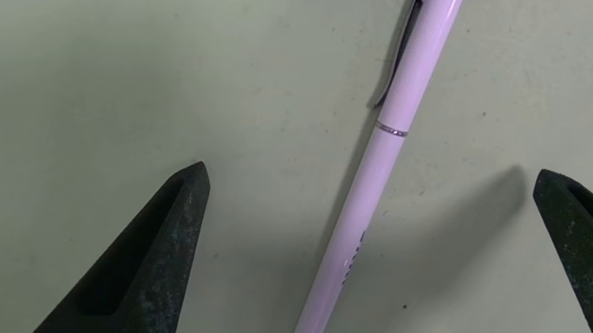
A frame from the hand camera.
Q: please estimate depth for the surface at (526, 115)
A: 121 mm
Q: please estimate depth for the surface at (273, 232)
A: 137 mm
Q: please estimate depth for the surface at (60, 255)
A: 144 mm
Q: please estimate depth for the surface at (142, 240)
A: 93 mm
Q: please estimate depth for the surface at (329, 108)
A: 125 mm
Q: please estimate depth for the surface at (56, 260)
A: 145 mm
